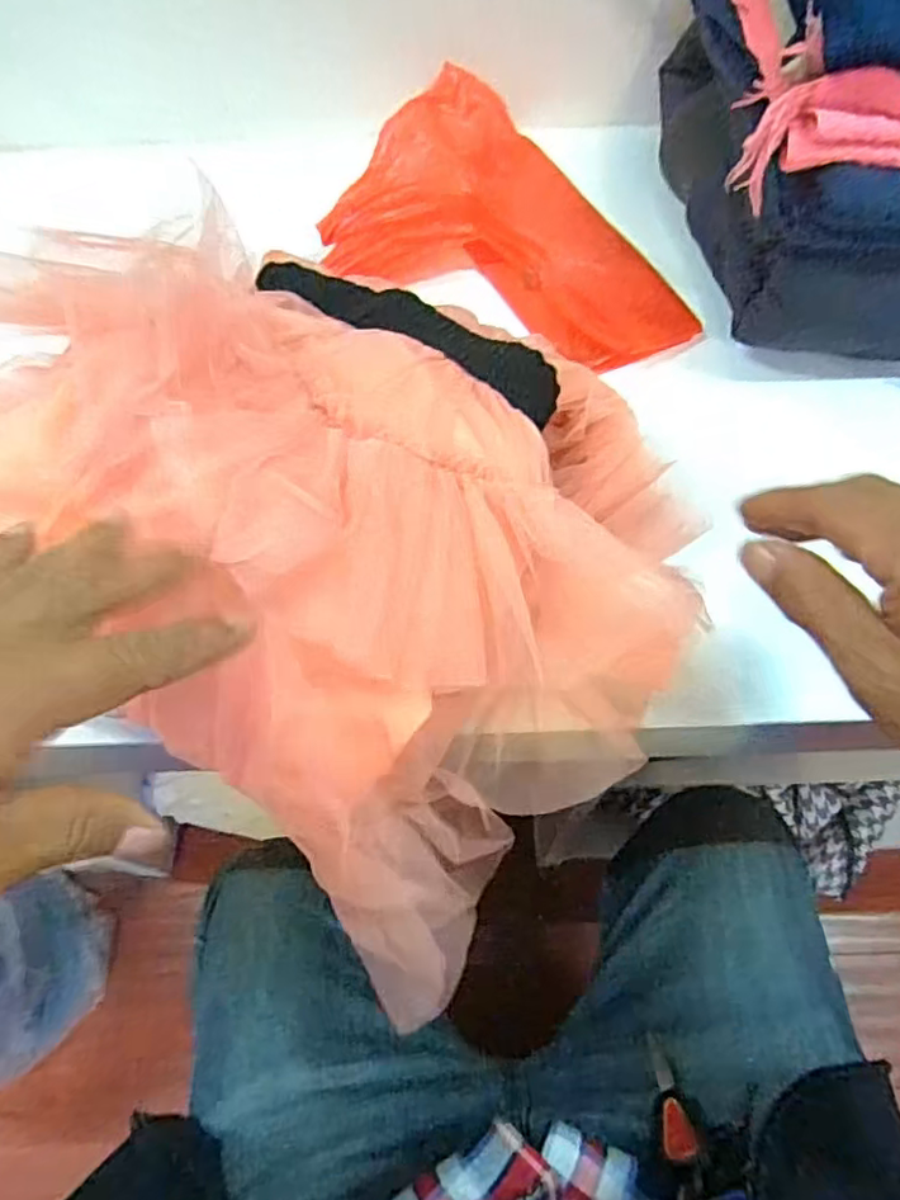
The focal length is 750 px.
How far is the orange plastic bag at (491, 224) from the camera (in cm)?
50.2
